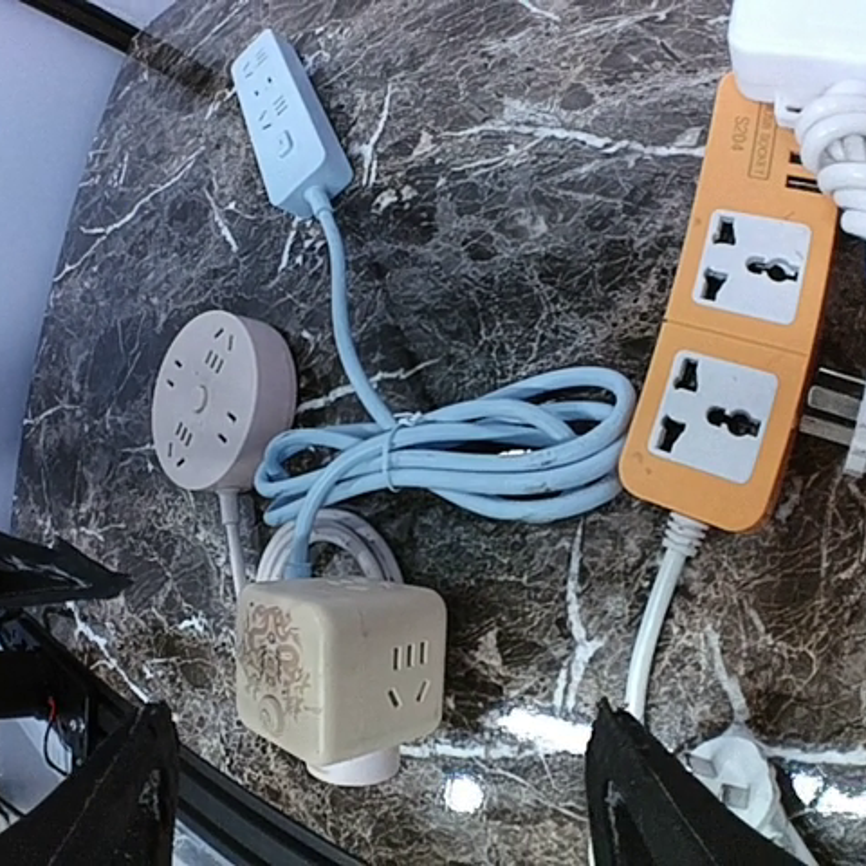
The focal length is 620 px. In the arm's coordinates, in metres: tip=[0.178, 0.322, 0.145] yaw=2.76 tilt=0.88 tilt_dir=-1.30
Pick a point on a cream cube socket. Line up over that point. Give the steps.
Cream cube socket: pixel (338, 657)
Spot straight below the gripper: (628, 645)
Error right in the picture: about -0.067 m
Error up in the picture: about 0.003 m
Picture right, in the arm's axes = (cos(yaw), sin(yaw)) = (cos(2.76), sin(2.76)) = (-0.928, 0.372)
Picture up, in the arm's axes = (-sin(yaw), cos(yaw)) = (-0.372, -0.928)
Move = error right * picture right + error up * picture up = -0.067 * (-0.928, 0.372) + 0.003 * (-0.372, -0.928) = (0.061, -0.028) m
New position = tip + move = (0.178, 0.322) + (0.061, -0.028) = (0.239, 0.294) m
Length of the move = sqrt(0.061^2 + (-0.028)^2) = 0.067 m
Already lined up (within 0.02 m)? 0.067 >= 0.02, so no
